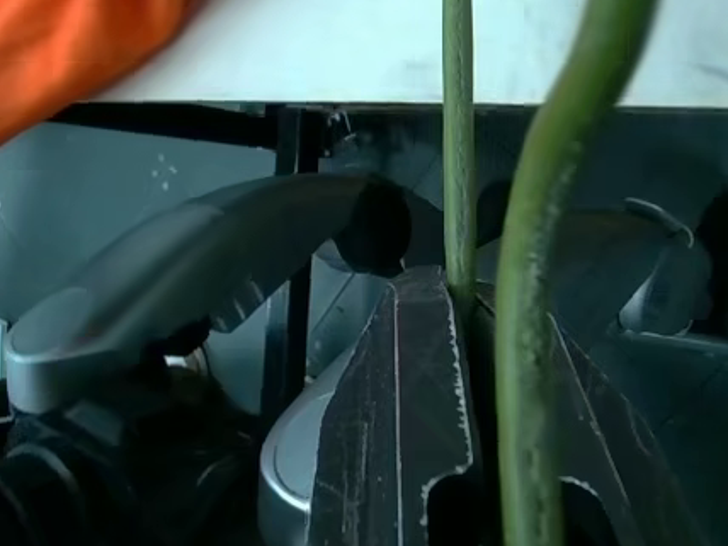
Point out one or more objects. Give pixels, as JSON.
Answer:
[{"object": "wire", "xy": [456, 97]}]

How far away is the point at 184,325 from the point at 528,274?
1.351ft

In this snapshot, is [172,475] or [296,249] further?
[296,249]

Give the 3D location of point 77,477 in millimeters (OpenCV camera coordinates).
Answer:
(-136, 97, 332)

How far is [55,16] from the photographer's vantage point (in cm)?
20.2

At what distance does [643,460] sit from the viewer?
6.1 cm

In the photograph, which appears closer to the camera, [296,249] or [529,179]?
[529,179]

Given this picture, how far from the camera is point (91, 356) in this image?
410mm

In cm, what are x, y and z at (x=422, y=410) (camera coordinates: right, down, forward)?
(0.6, 1.3, 6.4)

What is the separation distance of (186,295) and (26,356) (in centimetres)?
9.9

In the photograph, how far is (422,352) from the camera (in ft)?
0.229

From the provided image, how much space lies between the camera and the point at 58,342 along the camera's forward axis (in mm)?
410

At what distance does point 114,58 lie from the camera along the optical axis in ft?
0.667

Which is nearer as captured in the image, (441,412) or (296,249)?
(441,412)

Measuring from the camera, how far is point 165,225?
481mm

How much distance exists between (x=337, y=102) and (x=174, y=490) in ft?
0.795

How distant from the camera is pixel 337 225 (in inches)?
22.89

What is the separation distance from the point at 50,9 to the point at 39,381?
0.846ft
